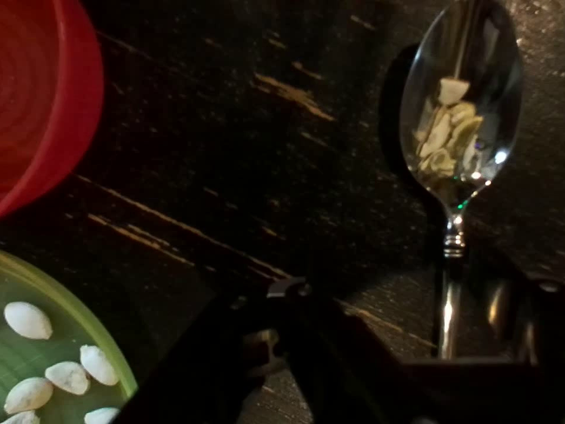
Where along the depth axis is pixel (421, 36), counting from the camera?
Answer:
Approximately 0.16 m.
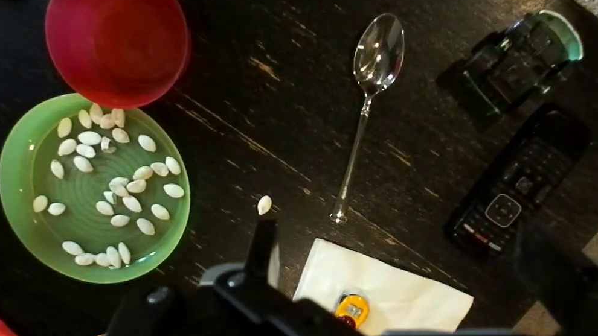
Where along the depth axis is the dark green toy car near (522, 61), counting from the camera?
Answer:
Approximately 0.35 m.
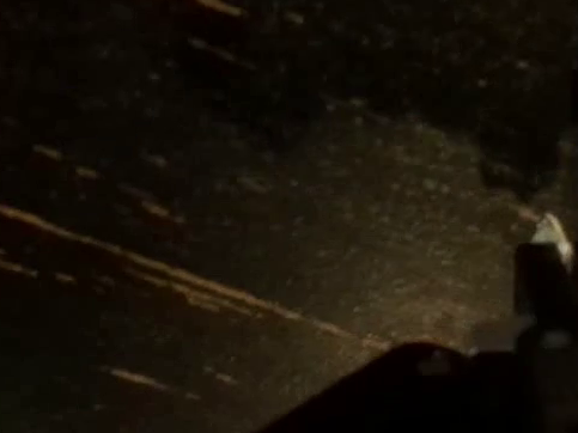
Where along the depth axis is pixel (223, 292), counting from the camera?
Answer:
Approximately 0.22 m.
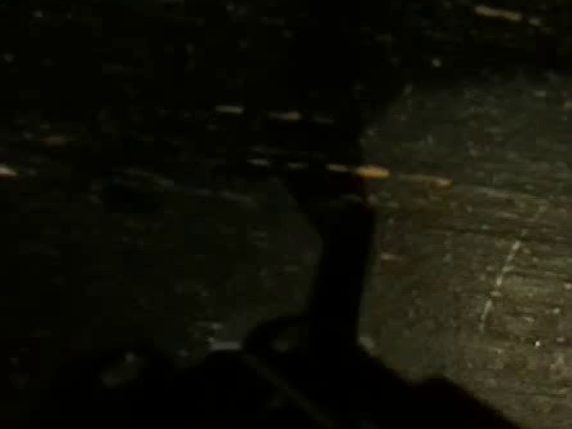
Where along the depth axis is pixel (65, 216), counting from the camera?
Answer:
Approximately 0.18 m.
